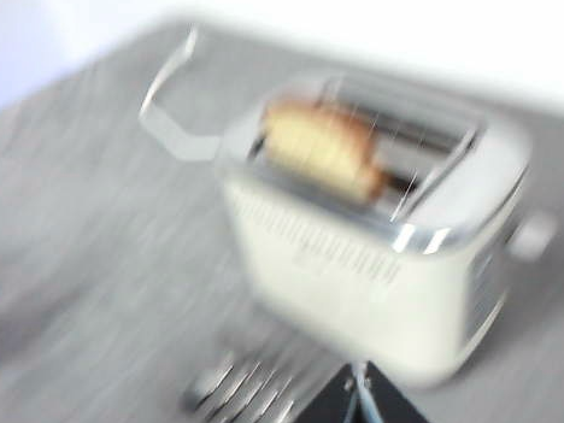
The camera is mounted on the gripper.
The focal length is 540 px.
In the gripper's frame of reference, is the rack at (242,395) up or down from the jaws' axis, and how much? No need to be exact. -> 0.22 m down.
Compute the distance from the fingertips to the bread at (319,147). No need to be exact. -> 0.31 m.
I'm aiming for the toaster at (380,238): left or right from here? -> Right.
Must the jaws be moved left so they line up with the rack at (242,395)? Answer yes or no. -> Yes.
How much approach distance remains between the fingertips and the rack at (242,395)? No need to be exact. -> 0.33 m.
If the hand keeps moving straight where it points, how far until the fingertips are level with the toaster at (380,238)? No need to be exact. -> 0.26 m.
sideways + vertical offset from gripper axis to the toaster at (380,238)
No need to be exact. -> 0.01 m right and 0.04 m down.
